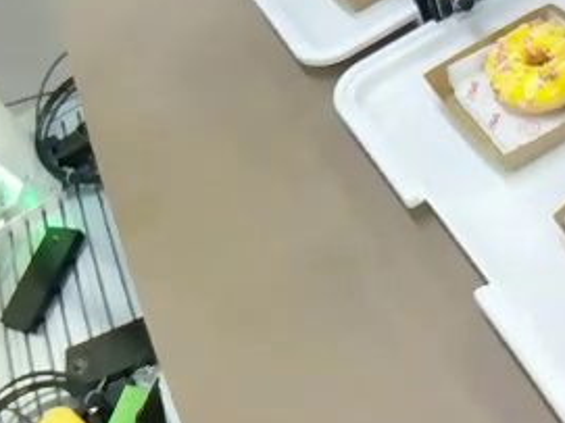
Out of the point at column 107, row 94 and the point at column 209, row 190, the one further from the camera is the point at column 107, row 94.
Measured from the camera, the point at column 80, row 276 is 93.8 cm away.
Checking the point at column 530, row 96 against the point at column 188, row 249, the one with less depth is the point at column 530, row 96.
Along the camera's viewing axis, the point at column 161, row 284 is 67.1 cm out.
The distance from the camera to the point at column 470, row 113 comes out to 62.9 cm.
The straight-line distance between the point at column 188, row 249 and the point at column 161, row 284 is 4.1 cm.
distance from the point at column 209, row 190 to the point at column 530, row 96 is roughly 30.8 cm
